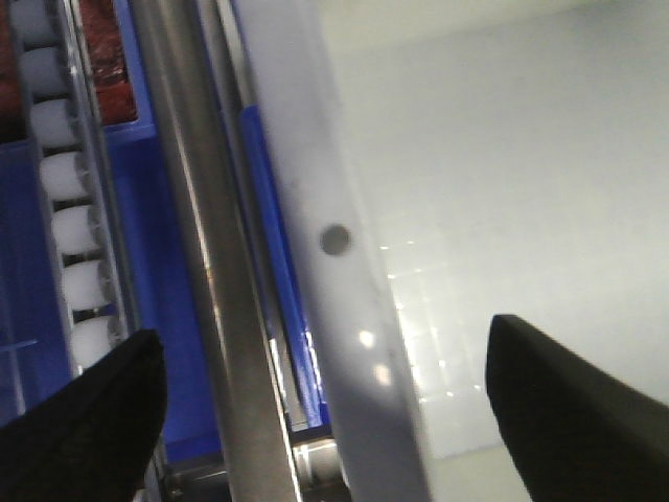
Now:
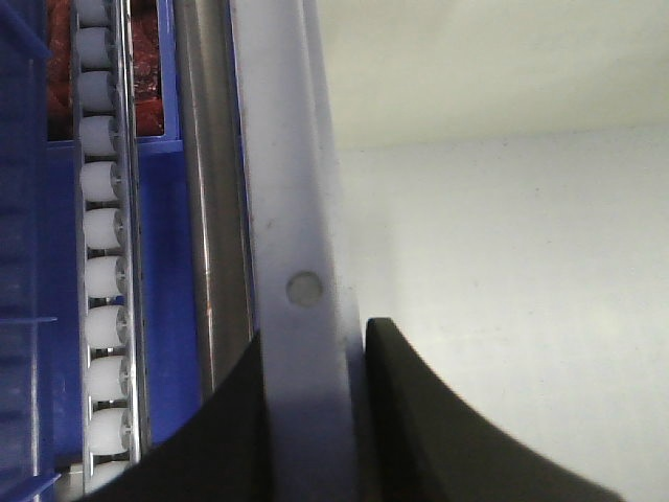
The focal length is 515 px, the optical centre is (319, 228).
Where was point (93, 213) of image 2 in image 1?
[62, 214]
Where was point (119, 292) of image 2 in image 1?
[106, 300]
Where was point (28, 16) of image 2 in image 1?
out of view
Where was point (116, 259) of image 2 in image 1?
[98, 263]
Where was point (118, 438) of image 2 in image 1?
hidden
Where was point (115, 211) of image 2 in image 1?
[88, 208]
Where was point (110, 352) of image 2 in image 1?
hidden
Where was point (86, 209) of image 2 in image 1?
[53, 210]
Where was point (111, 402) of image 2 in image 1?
hidden
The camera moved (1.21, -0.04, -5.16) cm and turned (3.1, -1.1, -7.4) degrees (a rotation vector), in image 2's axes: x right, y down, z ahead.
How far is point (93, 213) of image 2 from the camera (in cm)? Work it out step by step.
Match in image 1: (62, 214)
Lens distortion: small
Without the rotation = (62, 214) rotated by (-3.1, 1.1, 7.4) degrees = (77, 210)
Disparity in x = 77 - 93 = -16 px
Pixels from centre = 77 - 319 = -242 px
Depth = (focal length * move right - pixels from centre * move ahead) / disparity = (515 * 1.21 - (-242) * (-5.16)) / (-16) = (623.15 - 1248.72) / (-16) = -625.57 / (-16) = 39.1 cm
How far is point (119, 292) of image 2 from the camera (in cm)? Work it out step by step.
Match in image 1: (106, 300)
Lens distortion: small
Without the rotation = (106, 300) rotated by (-3.1, 1.1, 7.4) degrees = (107, 300)
Disparity in x = 107 - 119 = -12 px
Pixels from centre = 107 - 319 = -212 px
Depth = (focal length * move right - pixels from centre * move ahead) / disparity = (515 * 1.21 - (-212) * (-5.16)) / (-12) = (623.15 - 1093.92) / (-12) = -470.77 / (-12) = 39.2 cm
